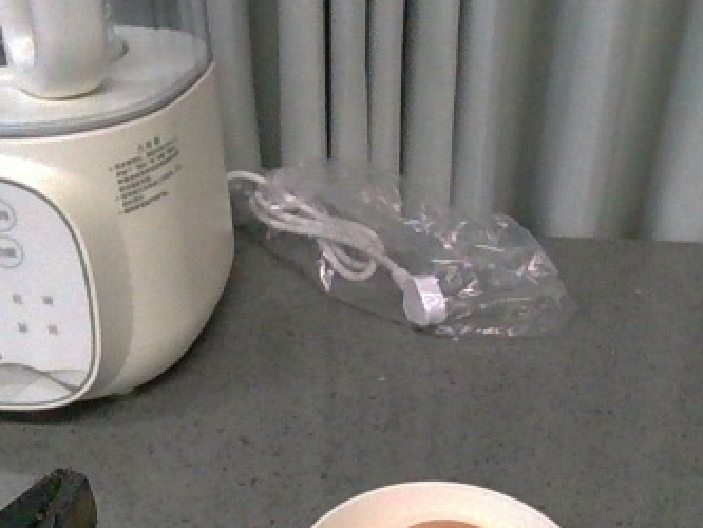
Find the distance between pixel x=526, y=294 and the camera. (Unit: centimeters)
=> I'd estimate 54.1 cm.
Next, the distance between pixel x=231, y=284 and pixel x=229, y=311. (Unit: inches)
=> Around 1.5 in, point to point.
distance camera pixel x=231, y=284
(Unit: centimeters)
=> Approximately 60.0 cm.
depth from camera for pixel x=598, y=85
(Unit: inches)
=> Somewhere near 24.4 in.
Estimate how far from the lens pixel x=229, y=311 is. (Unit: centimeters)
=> Around 56.7 cm.
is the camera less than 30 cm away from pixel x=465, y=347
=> no
